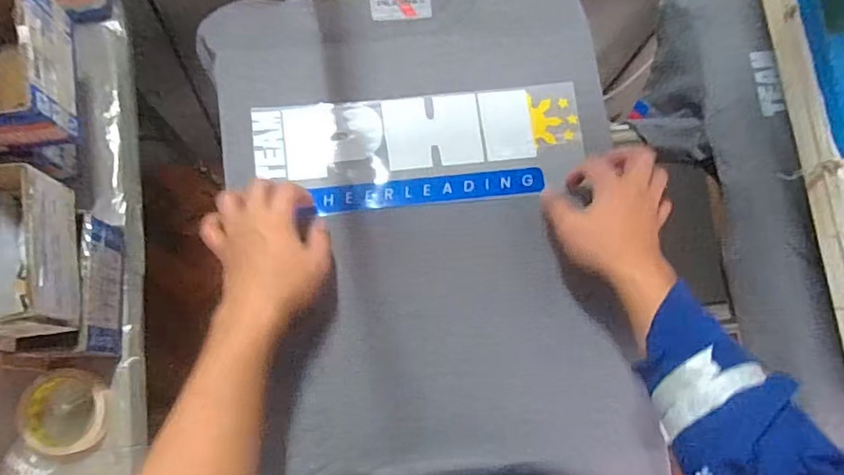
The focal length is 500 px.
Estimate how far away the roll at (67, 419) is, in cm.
58.1
